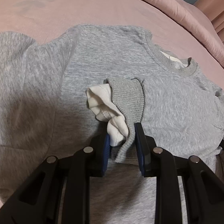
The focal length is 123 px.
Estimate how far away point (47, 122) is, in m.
0.083
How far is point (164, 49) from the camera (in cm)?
22.6
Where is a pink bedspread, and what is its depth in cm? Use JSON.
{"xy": [82, 5], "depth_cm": 17.6}
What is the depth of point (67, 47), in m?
0.101
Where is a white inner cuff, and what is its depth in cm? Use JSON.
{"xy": [100, 99], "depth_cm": 10.9}
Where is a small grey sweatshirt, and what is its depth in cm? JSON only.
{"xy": [172, 97], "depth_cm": 15.8}
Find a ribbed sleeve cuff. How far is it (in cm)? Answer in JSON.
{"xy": [128, 101], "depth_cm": 11.7}
